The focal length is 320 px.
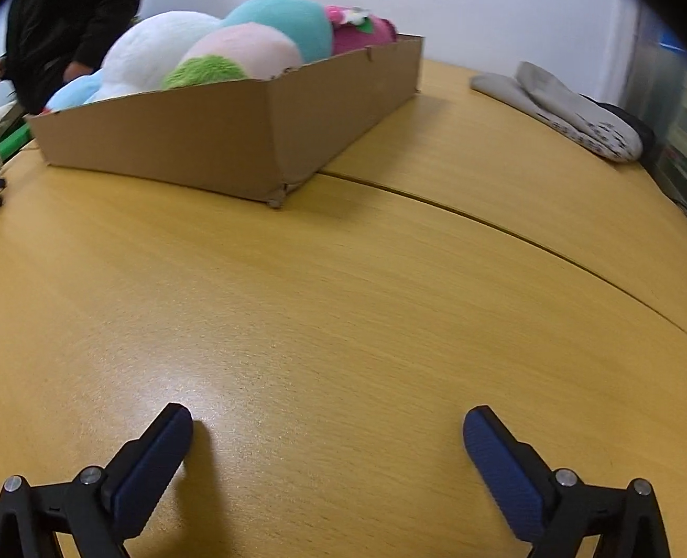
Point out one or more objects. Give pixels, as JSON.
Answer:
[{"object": "white plush", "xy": [156, 50]}, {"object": "teal-and-pink plush", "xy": [261, 39]}, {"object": "pink plush", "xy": [361, 29]}]

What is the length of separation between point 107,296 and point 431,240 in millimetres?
189

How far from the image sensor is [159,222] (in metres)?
0.191

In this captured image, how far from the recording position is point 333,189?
217 millimetres

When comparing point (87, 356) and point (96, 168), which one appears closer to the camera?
point (87, 356)

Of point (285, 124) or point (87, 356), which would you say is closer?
point (87, 356)

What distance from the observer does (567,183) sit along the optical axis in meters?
0.274

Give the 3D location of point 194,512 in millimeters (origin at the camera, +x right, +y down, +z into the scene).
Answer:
(-52, 80, 82)

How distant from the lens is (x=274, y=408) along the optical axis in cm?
11.3

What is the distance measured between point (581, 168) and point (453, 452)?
40.6 cm

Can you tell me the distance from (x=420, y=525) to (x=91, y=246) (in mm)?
249

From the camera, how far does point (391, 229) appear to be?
0.189 meters

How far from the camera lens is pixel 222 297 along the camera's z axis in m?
0.149

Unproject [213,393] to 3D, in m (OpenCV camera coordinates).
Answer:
(-0.052, 0.045, 0.115)

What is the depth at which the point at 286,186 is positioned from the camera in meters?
0.195

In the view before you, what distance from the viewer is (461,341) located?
138 millimetres

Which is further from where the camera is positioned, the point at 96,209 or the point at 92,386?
the point at 96,209

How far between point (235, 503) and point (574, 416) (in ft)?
0.486
